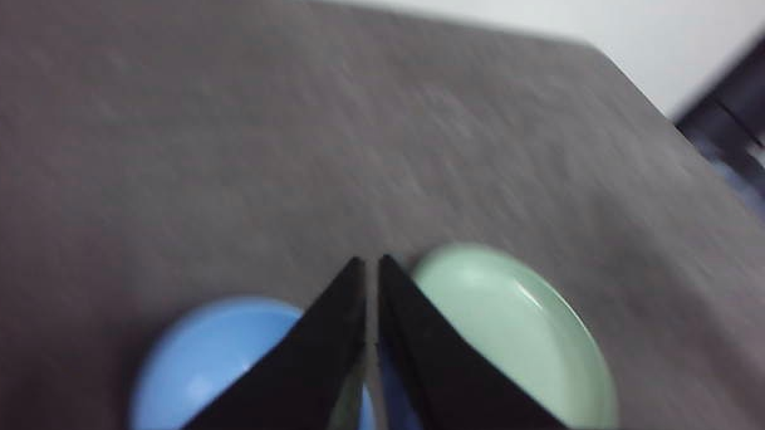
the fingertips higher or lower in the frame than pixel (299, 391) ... Higher.
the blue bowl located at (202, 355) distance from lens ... 36.4 centimetres.
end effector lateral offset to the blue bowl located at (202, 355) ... 10.9 centimetres left.
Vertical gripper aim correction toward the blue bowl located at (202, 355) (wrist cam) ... Down.
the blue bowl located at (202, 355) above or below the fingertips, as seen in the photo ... Below.
